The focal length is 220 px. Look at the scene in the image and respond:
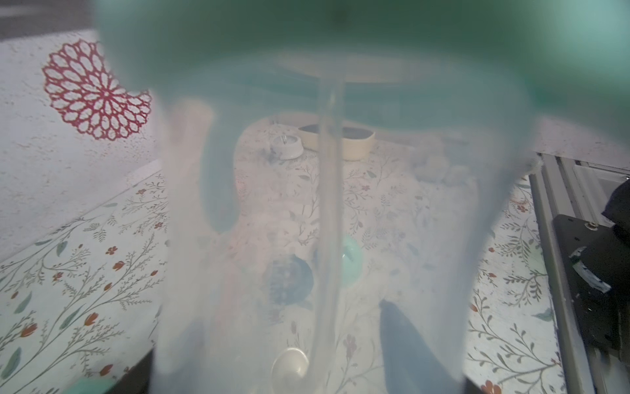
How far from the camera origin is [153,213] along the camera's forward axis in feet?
1.388

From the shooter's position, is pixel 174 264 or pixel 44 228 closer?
pixel 174 264

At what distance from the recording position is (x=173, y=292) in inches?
12.19

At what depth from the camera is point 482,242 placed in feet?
1.092

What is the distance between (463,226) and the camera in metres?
0.341

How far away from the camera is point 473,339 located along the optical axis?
0.243m

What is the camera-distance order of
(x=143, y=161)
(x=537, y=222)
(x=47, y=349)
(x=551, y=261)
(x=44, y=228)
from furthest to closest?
(x=143, y=161) > (x=44, y=228) > (x=537, y=222) > (x=551, y=261) > (x=47, y=349)

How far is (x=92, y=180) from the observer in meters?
0.458

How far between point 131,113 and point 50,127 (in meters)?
0.133

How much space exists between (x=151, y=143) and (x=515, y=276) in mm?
724

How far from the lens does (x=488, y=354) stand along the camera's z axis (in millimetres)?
232

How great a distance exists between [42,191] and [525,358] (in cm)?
74.3

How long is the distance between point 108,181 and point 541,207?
840mm

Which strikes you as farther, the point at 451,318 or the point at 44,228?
the point at 44,228

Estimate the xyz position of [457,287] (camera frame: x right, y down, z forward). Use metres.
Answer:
(0.212, 0.116, 0.294)

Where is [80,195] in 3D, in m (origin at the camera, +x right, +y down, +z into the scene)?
(-0.447, 0.002, 0.449)

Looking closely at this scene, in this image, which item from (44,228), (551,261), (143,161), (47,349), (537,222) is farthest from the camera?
(143,161)

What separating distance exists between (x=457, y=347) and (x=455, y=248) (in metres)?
0.127

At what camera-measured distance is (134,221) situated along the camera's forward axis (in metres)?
0.409

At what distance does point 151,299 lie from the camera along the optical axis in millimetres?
302

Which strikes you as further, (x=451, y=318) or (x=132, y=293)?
(x=132, y=293)

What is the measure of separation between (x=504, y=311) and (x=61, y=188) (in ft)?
2.407

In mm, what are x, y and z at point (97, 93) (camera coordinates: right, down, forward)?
(-394, -186, 430)
